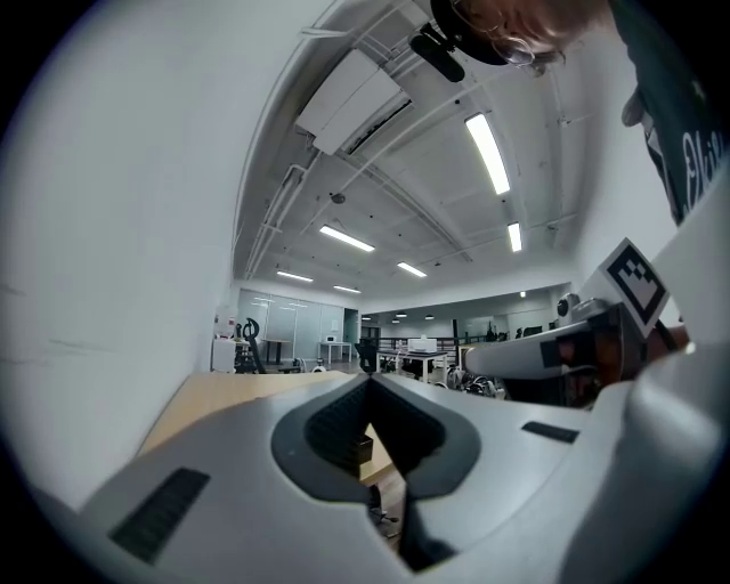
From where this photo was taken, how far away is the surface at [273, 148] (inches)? 62.7 in from the camera.
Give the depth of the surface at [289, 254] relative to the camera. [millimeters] It's 4546 mm away.
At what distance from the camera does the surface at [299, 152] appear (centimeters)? 172.9 cm.
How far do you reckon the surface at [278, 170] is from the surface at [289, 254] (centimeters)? Looks like 282.8 cm.
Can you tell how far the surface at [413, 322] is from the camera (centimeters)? Estimated at 464.0 cm.
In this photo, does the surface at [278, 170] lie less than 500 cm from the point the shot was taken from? yes
